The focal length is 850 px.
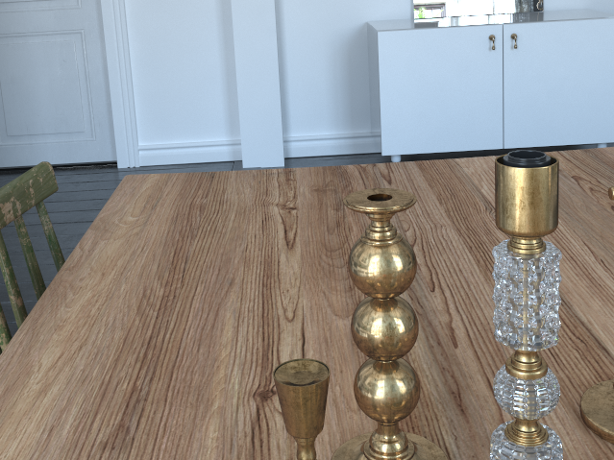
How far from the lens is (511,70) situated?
13.2 feet

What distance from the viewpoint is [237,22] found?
14.0 ft

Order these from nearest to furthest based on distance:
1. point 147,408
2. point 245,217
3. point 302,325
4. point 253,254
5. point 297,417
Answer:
point 297,417, point 147,408, point 302,325, point 253,254, point 245,217

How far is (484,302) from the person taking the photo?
1.06 meters

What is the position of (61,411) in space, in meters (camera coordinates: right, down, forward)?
(-0.24, 0.18, 0.86)

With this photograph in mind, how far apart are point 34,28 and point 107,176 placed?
0.91 metres

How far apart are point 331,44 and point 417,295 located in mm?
3602

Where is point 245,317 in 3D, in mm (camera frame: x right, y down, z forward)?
(-75, 105, 1052)

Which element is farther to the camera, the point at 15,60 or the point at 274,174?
the point at 15,60

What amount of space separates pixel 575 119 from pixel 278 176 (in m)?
2.85

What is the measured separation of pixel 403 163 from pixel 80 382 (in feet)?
3.11

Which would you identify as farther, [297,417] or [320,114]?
[320,114]

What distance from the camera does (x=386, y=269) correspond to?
2.14 feet

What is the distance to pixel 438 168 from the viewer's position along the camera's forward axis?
5.43 feet

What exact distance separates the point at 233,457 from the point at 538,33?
11.8ft

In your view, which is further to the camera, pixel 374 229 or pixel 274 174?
pixel 274 174

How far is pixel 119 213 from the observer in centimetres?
147

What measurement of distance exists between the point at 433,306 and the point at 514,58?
3215 mm

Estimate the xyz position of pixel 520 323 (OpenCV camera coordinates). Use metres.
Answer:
(0.13, 0.06, 0.53)

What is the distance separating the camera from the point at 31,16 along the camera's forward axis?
448 cm

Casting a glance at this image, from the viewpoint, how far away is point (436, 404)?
84 centimetres

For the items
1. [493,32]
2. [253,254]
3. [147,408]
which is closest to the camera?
[147,408]

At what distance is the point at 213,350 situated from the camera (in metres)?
0.97
